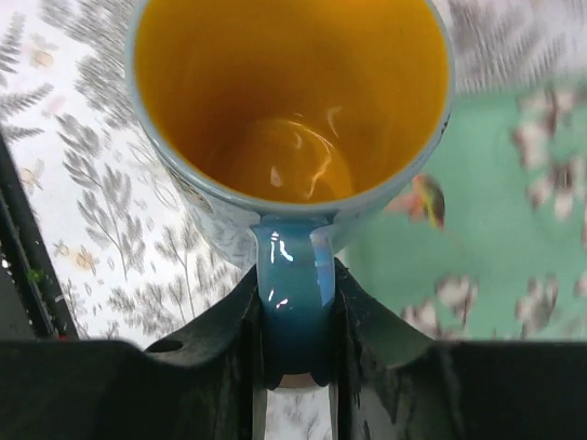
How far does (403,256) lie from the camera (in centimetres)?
29.2

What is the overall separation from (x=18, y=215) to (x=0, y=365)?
0.925 feet

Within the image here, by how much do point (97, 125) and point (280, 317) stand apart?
0.215 meters

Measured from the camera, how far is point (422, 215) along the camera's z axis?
289 mm

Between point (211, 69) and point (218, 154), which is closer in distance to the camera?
point (211, 69)

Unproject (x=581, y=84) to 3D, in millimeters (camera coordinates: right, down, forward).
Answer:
(201, -94, 287)

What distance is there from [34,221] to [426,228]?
10.18 inches

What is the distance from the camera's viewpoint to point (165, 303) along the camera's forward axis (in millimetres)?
287

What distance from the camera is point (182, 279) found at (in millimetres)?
285

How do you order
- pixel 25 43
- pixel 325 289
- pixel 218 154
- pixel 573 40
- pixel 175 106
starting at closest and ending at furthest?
1. pixel 325 289
2. pixel 175 106
3. pixel 218 154
4. pixel 25 43
5. pixel 573 40

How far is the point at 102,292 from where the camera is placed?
282 millimetres

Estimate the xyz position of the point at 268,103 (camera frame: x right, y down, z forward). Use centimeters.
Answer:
(-1.0, -4.8, 17.4)

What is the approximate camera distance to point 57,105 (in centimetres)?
26.3

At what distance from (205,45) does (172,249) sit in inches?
6.97

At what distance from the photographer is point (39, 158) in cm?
26.6

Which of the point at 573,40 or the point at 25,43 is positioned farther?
the point at 573,40

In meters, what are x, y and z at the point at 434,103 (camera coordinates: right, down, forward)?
(0.039, -0.033, 0.117)

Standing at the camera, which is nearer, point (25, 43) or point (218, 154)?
point (218, 154)

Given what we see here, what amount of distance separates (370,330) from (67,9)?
0.898 feet

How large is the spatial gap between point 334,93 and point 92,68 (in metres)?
0.176

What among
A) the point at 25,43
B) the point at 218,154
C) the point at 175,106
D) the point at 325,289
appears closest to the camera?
the point at 325,289

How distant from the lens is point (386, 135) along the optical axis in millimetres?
148

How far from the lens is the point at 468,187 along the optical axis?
0.947 ft
